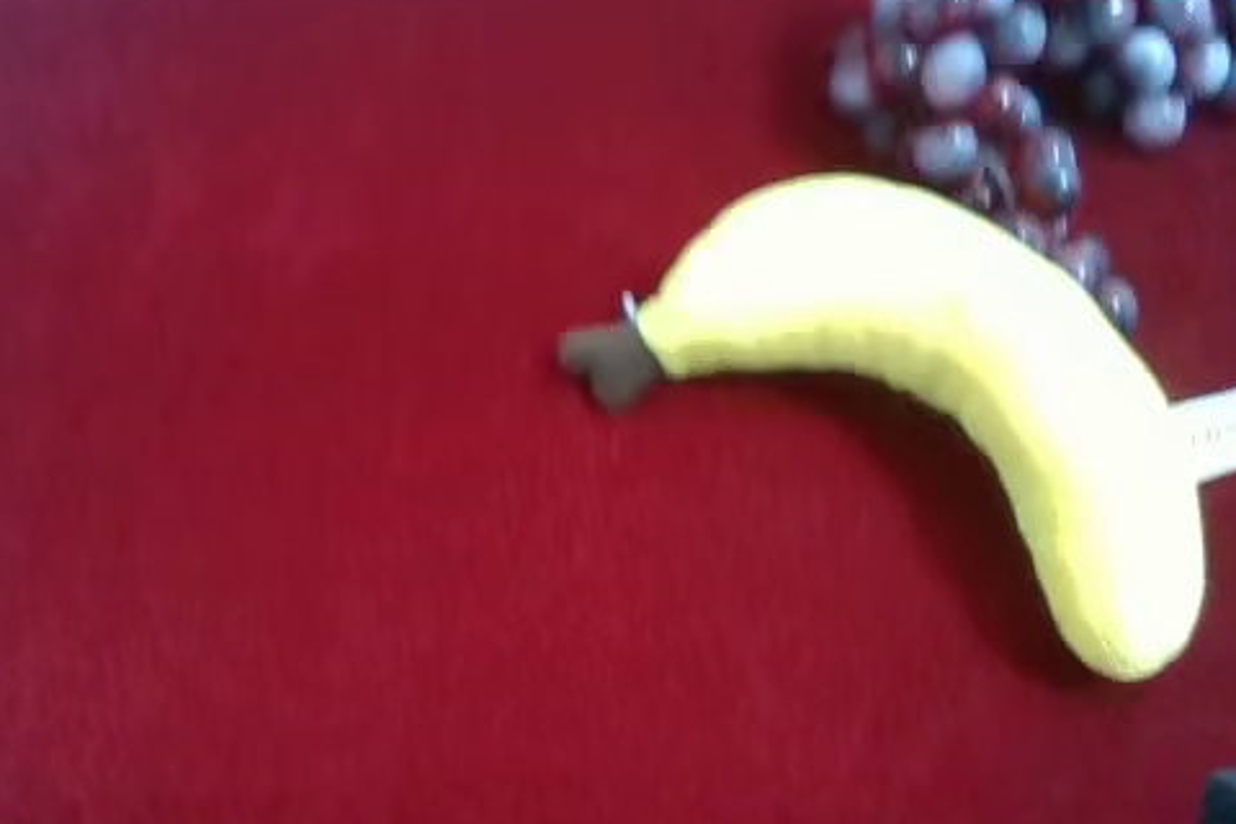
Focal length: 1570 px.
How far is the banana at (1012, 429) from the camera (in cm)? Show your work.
Real size ≈ 15.4 cm
Opposite edges: (685, 252), (1201, 532)
Apparent size = √((1201 - 685)² + (532 - 252)²) = 587 px
Depth = focal length · real size / apparent size = 1570 · 15.4 / 587 = 41.2 cm
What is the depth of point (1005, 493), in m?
0.435
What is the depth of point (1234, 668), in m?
0.403
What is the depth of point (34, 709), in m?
0.407
